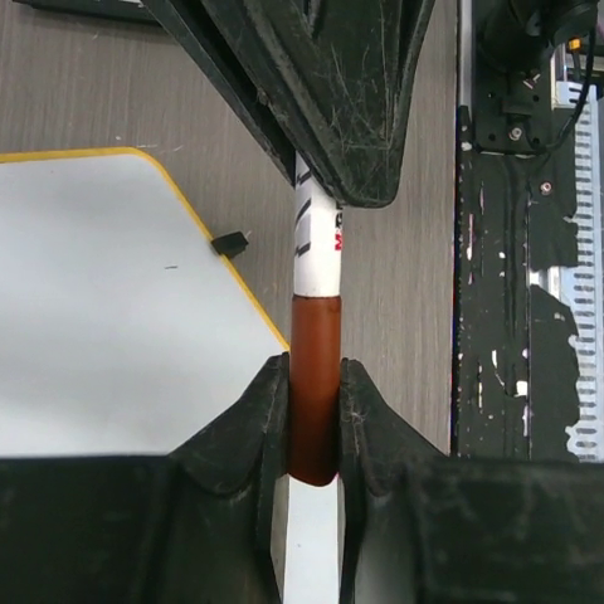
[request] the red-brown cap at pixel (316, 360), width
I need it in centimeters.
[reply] About 1.0 cm.
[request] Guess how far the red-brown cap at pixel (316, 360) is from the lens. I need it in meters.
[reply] About 0.115 m.
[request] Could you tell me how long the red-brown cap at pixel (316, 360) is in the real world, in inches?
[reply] About 1.7 in.
